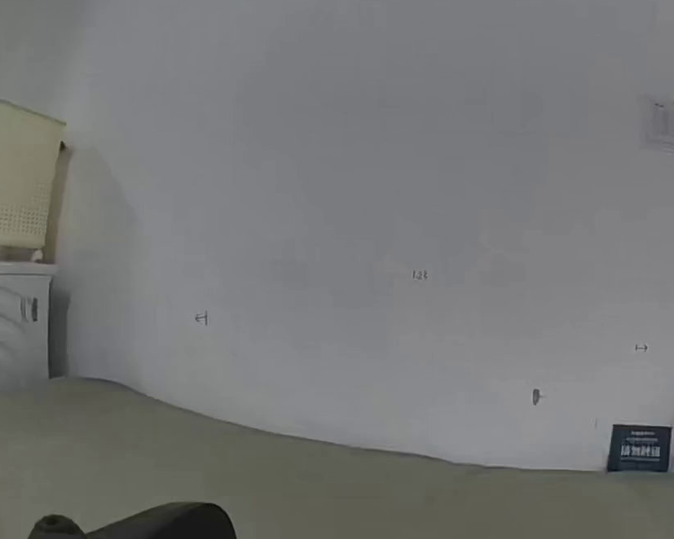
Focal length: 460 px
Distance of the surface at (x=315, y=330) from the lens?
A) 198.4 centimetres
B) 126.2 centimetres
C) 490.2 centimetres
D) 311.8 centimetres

B)

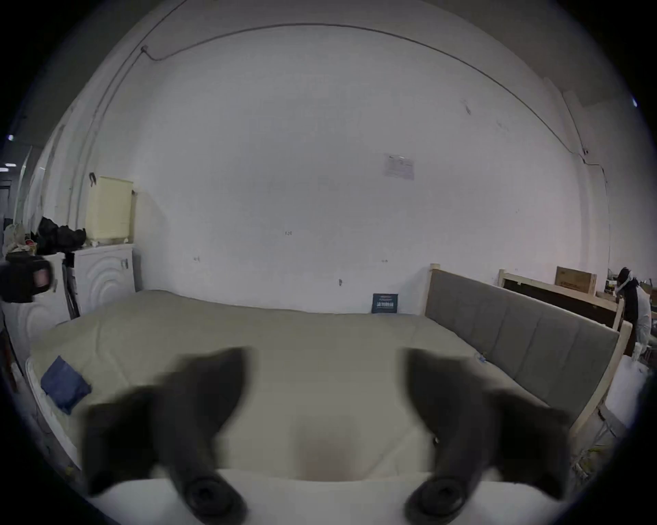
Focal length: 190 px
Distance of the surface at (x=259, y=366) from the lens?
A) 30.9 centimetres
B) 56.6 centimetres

B)

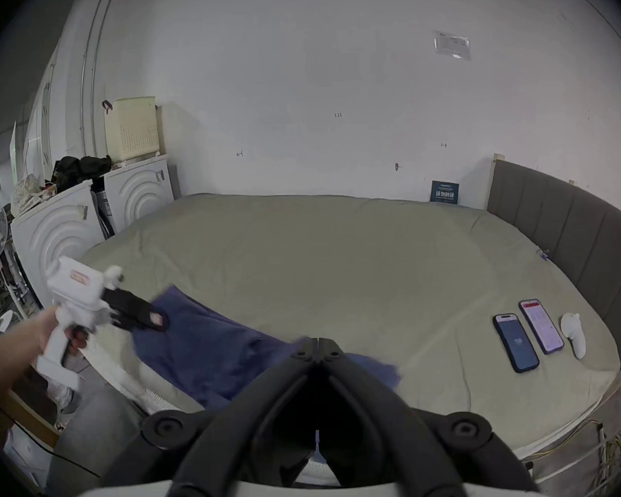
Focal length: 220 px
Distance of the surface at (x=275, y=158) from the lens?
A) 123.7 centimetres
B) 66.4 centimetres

A)

